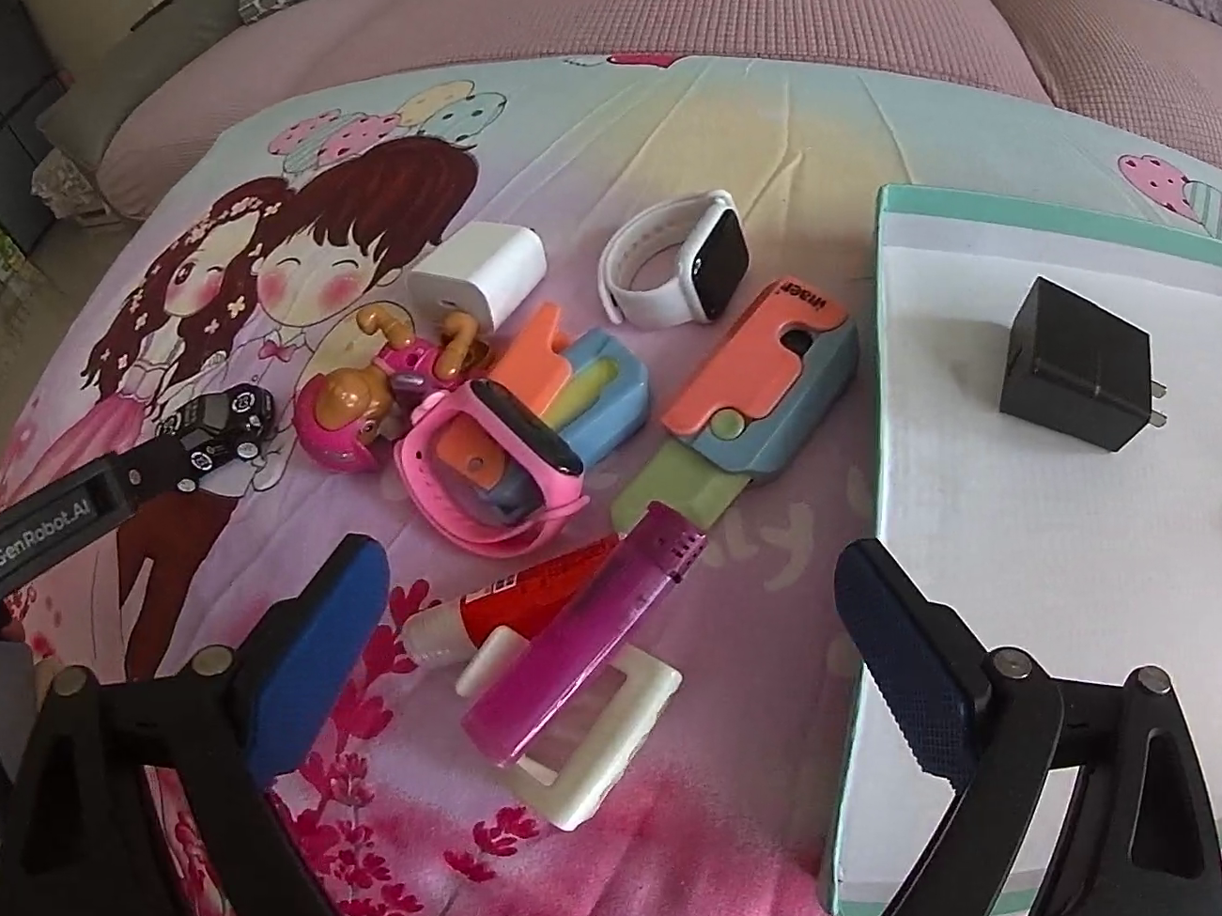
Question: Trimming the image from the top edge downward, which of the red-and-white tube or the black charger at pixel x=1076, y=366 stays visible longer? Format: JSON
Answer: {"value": "the red-and-white tube"}

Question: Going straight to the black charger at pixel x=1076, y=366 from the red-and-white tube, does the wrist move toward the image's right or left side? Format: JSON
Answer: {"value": "right"}

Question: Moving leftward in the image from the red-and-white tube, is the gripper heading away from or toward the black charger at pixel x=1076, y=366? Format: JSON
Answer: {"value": "away from"}

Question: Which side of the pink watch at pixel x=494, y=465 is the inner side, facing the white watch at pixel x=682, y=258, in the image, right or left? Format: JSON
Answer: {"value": "right"}

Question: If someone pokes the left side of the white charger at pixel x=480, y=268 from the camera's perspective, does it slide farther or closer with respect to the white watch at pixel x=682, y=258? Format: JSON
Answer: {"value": "closer"}

